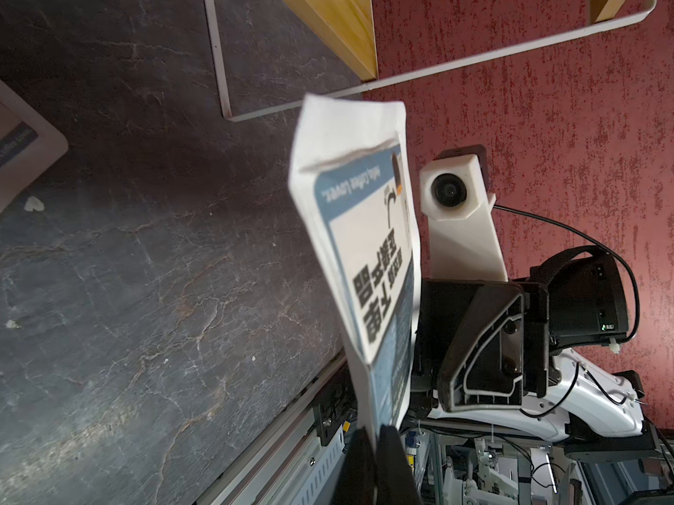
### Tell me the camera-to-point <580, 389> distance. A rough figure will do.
It's 308 millimeters away.

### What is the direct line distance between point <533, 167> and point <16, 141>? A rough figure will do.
I get 746 millimeters.

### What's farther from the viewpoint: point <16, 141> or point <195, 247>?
The farther one is point <195, 247>.

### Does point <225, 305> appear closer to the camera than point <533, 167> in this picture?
yes

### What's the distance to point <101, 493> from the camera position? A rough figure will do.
The depth is 223 millimeters.

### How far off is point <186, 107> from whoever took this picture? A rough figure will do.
That's 306 millimeters.

